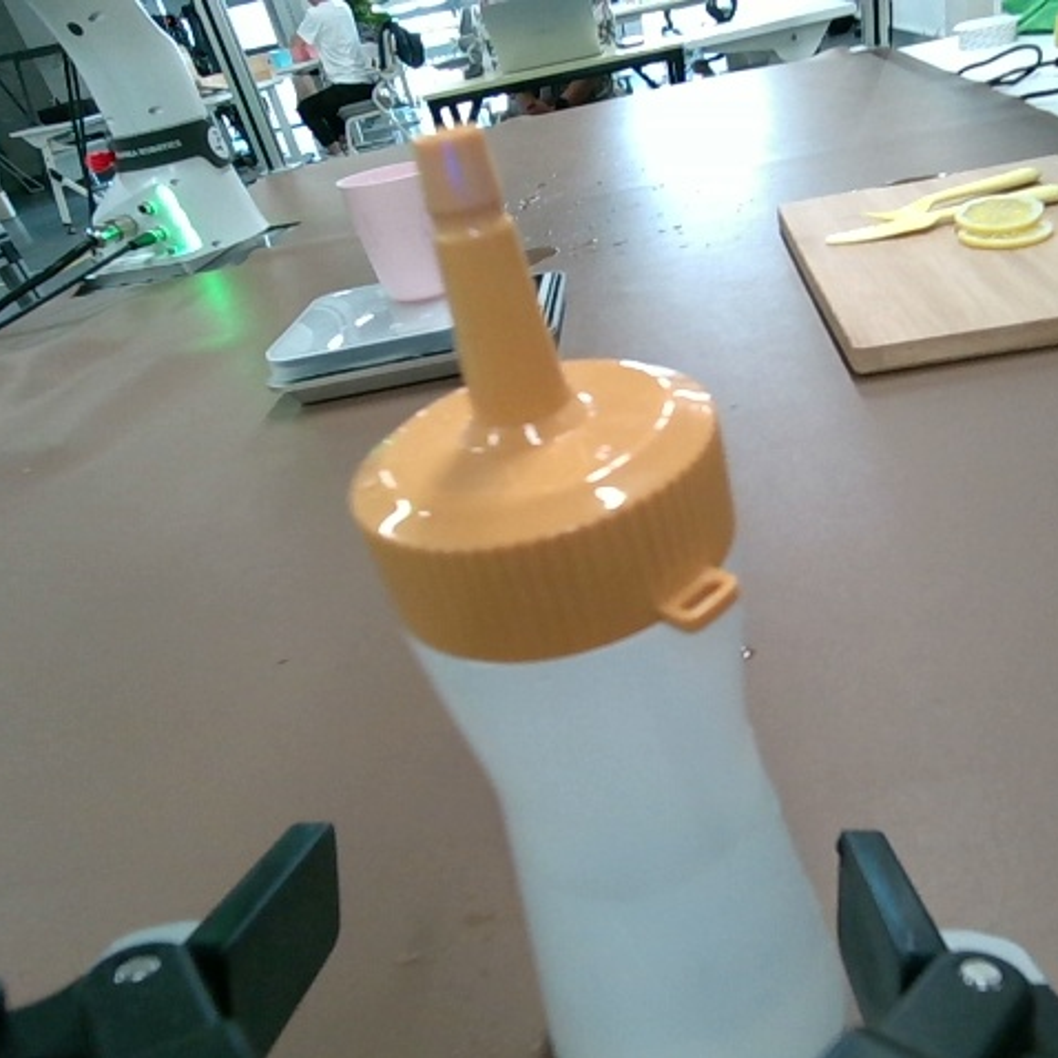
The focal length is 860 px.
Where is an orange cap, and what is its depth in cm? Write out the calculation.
Location: (545, 514)
Opposite edges: (473, 127), (568, 652)
Span in the image = √((568 − 473)² + (652 − 127)²) = 534 px
Real span ≈ 6.4 cm
Depth = focal length × real span / span in the image = 860 × 6.4 / 534 = 10.3 cm
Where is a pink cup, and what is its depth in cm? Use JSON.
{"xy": [392, 226], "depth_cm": 57.3}
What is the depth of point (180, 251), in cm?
103.6
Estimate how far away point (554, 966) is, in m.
0.155
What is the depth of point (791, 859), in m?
0.171
